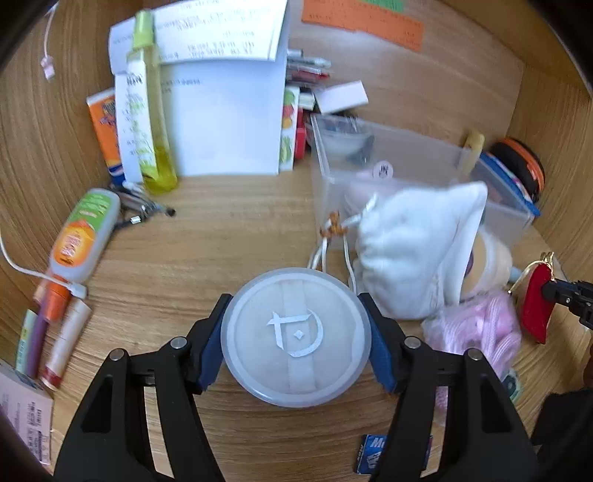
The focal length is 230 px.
Q: Quick one: the spot at pixel (406, 247) or the spot at pixel (184, 395), which is farther out from the camera?
(1) the spot at pixel (184, 395) (2) the spot at pixel (406, 247)
A: 2
Q: Tell me the distance from the viewpoint to the spot at pixel (436, 132).
(1) 30.2 in (2) 20.6 in (3) 14.1 in
A: 3
Q: Let me know the depth of the spot at pixel (324, 363).
(1) 1.3 in (2) 2.0 in (3) 3.1 in (4) 0.8 in
A: 3
Q: Can you tell how far the spot at pixel (142, 370) is from the camera?
(1) 4.5 in (2) 2.3 in
A: 2
Q: How much distance lies between the spot at pixel (324, 363) and the spot at pixel (377, 365), point to point?
(1) 0.4 in (2) 0.8 in
A: 2
Q: What's the depth of the spot at pixel (132, 278) in this frame?
(1) 1.9 in (2) 3.3 in (3) 5.9 in (4) 10.5 in
A: 3
Q: Depth to the spot at pixel (377, 365), please.
(1) 19.8 in (2) 3.1 in (3) 5.7 in (4) 10.6 in
A: 2
